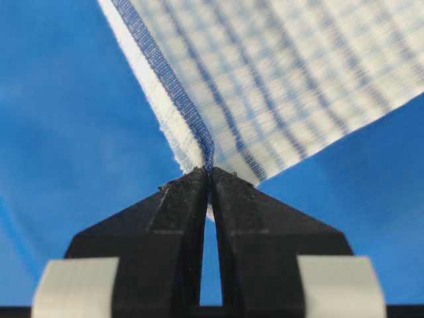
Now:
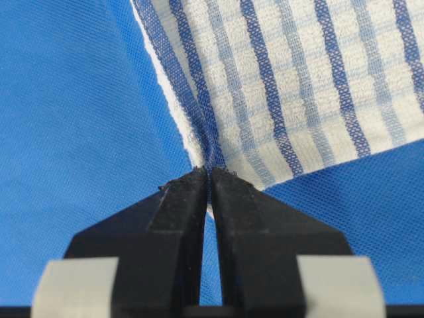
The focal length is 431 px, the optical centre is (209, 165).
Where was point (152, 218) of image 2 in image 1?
on the gripper
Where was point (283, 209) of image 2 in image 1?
on the gripper
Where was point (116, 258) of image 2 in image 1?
on the gripper
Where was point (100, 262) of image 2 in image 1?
on the gripper
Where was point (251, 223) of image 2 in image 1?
on the gripper
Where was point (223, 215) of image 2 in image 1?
on the gripper
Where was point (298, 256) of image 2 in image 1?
on the gripper
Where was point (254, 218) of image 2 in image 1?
on the gripper
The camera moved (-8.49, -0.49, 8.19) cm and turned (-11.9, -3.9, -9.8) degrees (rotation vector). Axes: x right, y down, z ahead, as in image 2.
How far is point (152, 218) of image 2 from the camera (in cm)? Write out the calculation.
Same point in image 1: it moves with the camera, so can't triangulate
Estimated depth: about 9.6 cm
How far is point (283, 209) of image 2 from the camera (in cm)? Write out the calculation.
Same point in image 1: it moves with the camera, so can't triangulate
Estimated depth: about 10.5 cm
